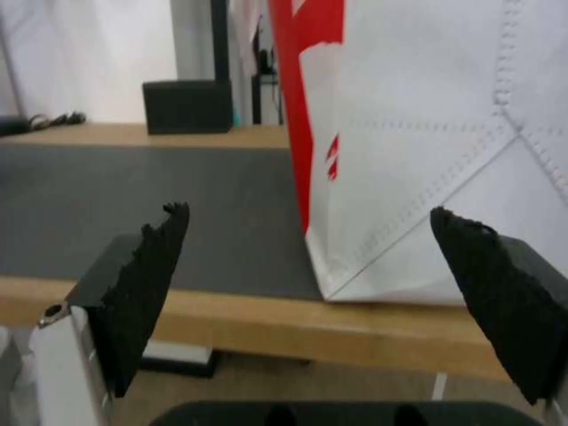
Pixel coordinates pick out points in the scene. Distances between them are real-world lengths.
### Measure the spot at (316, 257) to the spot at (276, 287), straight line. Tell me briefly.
Estimated: 3.8 cm.

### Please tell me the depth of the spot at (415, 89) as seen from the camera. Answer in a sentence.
It's roughly 16.9 cm from the lens.

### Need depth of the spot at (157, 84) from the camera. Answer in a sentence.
It's 70.6 cm away.

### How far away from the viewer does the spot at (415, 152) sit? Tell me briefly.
About 17.6 cm.

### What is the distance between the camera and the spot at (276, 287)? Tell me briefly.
22.5 cm or so.

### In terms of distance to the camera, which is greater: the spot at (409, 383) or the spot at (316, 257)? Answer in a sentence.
The spot at (409, 383) lies farther out.

